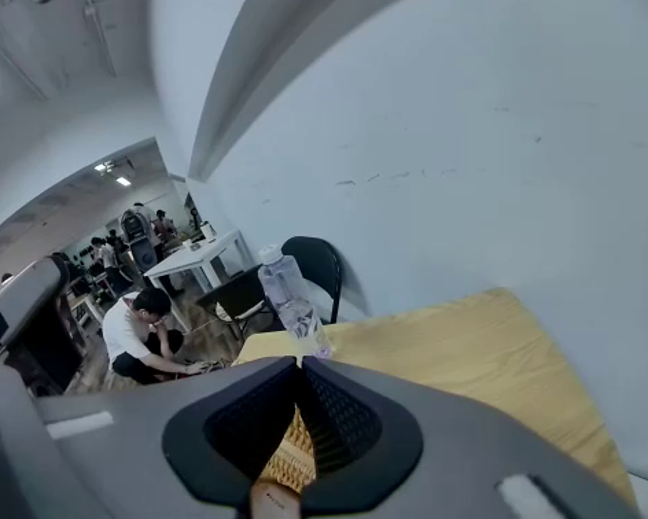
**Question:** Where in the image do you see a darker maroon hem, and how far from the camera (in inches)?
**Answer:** Not visible.

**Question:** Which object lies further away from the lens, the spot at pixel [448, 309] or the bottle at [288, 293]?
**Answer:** The spot at pixel [448, 309].

